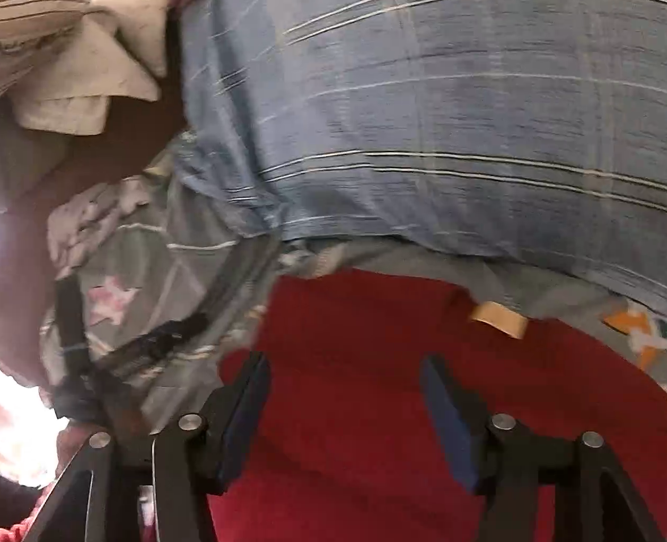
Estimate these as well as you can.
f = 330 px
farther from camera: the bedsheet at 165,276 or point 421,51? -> the bedsheet at 165,276
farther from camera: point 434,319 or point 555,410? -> point 434,319
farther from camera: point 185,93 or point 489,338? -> point 185,93
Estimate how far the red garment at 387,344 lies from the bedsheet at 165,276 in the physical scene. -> 0.34 metres
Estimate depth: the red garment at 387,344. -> 0.24 metres
